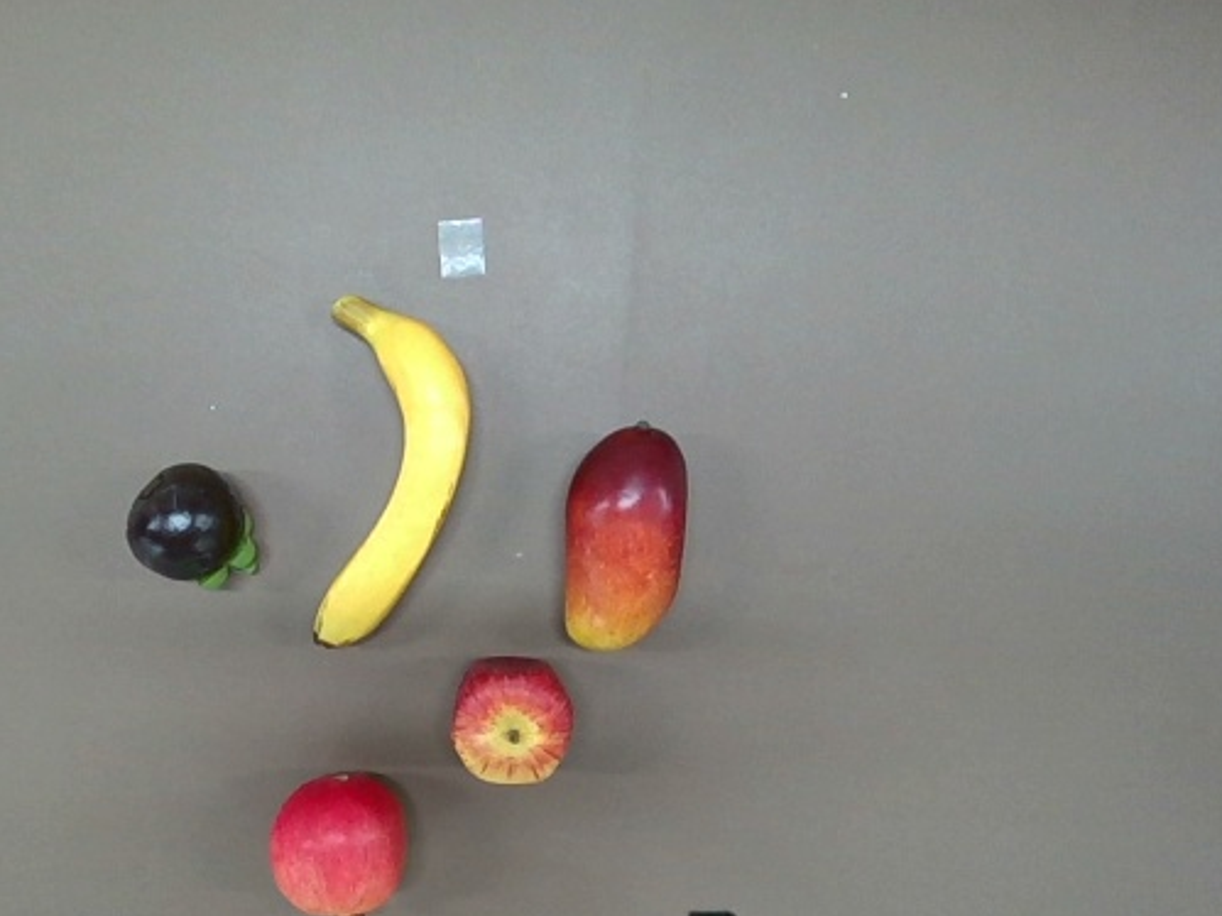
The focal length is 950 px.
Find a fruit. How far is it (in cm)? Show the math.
Position in the image: (625, 518)
Endpoints: (626, 427), (626, 645)
Size in the image = 645 - 427 = 218 px
Actual size ≈ 11.4 cm
Distance from the camera = focal length · actual size / size in the image = 950 · 11.4 / 218 = 49.7 cm
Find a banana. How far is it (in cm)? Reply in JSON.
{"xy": [424, 373], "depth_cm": 49.0}
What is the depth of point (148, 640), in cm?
55.5
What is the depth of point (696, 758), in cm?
55.9
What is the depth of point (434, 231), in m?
0.508
